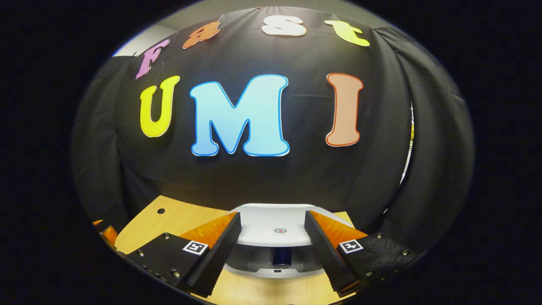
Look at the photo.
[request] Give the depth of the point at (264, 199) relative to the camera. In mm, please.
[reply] 503 mm
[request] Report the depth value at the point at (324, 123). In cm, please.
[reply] 39.5 cm
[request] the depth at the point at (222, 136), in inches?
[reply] 16.2 in
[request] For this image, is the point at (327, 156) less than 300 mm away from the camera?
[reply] no
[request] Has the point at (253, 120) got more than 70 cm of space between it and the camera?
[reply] no
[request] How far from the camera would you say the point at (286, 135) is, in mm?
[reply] 410 mm
